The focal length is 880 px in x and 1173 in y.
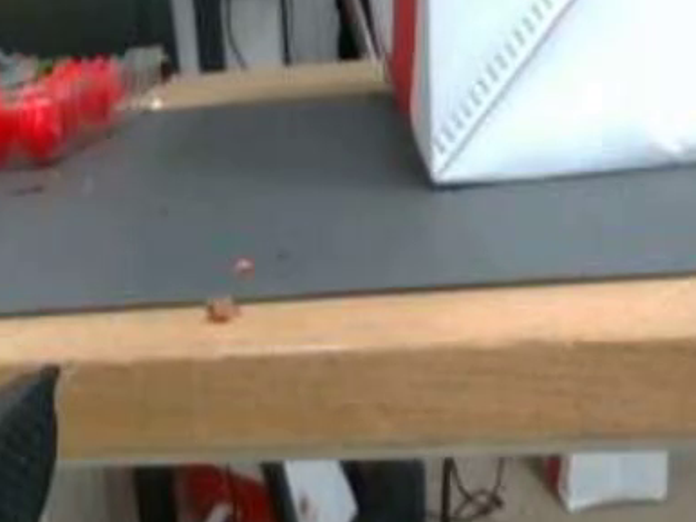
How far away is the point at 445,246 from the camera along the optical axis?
0.28m

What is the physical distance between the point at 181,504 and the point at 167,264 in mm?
1028

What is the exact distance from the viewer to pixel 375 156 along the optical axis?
1.389 feet

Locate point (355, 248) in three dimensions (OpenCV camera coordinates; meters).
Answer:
(0.003, -0.003, 0.290)

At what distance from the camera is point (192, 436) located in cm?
23.0

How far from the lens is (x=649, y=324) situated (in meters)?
0.21

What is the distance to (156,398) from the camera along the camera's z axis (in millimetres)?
230

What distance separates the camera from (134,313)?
10.18 inches

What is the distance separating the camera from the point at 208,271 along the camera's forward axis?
0.28 m

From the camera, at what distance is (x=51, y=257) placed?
0.32 metres

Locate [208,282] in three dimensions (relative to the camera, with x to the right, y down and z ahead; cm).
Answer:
(-4.2, 0.5, 27.5)

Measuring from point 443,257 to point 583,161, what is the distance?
10.1 centimetres

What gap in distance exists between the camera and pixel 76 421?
0.23m

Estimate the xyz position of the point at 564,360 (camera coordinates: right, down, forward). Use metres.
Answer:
(0.053, 0.018, 0.211)

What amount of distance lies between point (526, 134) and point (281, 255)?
0.369 ft

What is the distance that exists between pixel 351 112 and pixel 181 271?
0.903ft
